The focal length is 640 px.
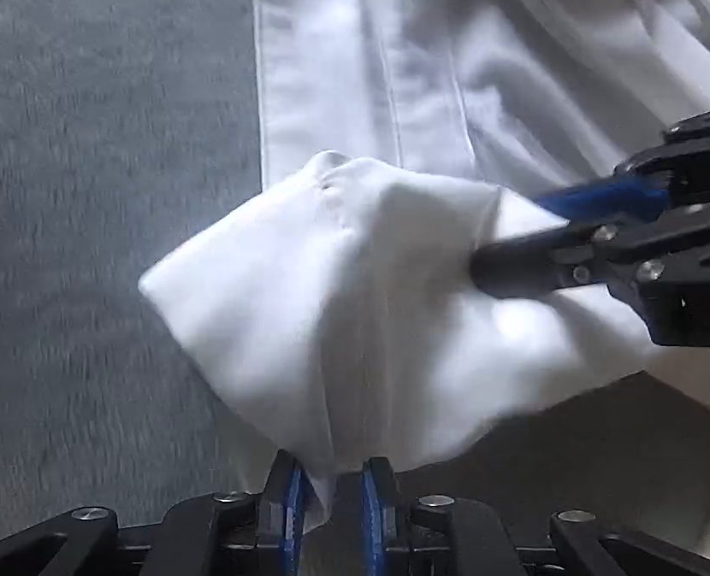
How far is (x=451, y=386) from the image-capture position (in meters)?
0.166

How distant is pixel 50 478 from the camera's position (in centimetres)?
15.6

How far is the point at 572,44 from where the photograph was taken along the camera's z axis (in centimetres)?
23.0

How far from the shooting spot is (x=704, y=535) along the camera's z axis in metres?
0.248

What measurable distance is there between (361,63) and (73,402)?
5.35 inches

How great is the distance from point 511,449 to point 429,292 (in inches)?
3.17

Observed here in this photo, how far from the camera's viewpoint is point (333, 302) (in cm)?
14.4

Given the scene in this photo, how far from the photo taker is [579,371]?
174mm

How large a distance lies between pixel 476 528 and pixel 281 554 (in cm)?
3.1

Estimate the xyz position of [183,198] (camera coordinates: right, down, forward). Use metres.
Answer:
(-0.050, -0.026, 0.181)

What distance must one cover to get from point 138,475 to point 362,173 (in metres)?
0.103

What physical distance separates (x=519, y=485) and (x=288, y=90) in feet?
0.507

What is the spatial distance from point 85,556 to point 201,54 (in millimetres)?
157

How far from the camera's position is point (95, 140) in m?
0.173

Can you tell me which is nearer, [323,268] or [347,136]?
[323,268]

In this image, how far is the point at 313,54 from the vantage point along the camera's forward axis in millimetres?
194

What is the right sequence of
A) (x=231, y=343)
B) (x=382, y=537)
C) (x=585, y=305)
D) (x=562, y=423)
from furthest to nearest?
(x=562, y=423)
(x=585, y=305)
(x=231, y=343)
(x=382, y=537)

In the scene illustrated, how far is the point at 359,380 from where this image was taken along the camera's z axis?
6.02 inches

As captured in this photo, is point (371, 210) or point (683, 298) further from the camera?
point (371, 210)

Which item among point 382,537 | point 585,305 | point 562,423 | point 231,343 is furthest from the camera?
point 562,423

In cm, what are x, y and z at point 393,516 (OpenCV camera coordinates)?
(0.7, 3.9, 10.3)

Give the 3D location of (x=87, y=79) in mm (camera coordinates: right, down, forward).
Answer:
(-80, -64, 174)
